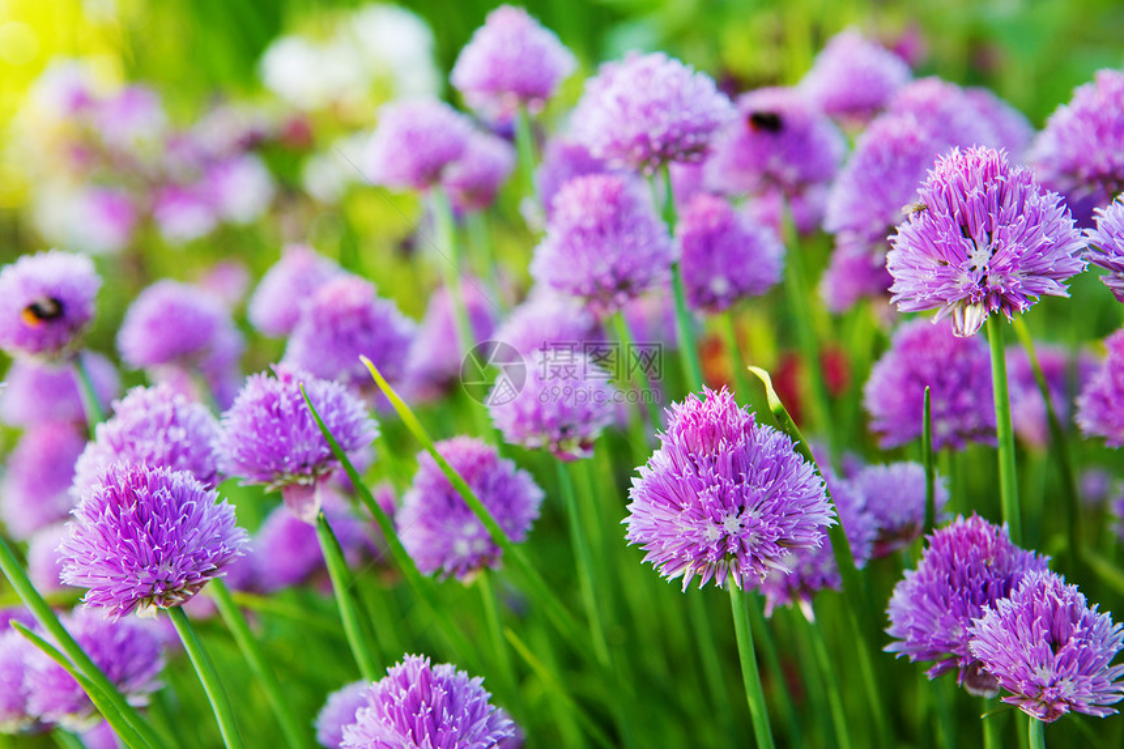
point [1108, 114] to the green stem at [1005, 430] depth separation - 3.9 cm.
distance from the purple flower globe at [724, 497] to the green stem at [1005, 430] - 6.2 cm.
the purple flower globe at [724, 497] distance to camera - 18.4 cm.
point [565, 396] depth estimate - 25.2 cm.
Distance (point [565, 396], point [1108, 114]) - 13.3 cm.
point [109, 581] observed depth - 19.8 cm.
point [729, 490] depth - 18.3 cm.
